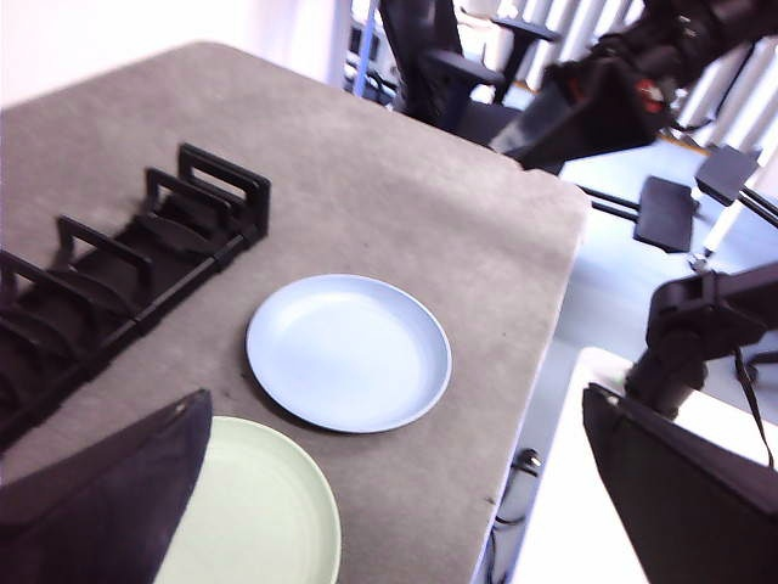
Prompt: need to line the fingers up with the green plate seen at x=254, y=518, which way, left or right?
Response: left

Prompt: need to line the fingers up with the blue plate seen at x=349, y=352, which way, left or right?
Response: left

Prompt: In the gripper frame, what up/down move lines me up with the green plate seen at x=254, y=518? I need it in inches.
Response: 9.2 inches down

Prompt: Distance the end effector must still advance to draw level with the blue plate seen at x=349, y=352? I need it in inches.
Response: 15.3 inches

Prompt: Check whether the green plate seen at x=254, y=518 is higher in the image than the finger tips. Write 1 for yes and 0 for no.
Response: 0

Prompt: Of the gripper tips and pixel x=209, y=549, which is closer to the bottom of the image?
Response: pixel x=209, y=549

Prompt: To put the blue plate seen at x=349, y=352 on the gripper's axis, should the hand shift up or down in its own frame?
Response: down

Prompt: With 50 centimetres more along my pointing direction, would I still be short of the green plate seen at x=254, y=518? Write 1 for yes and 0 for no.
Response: 0

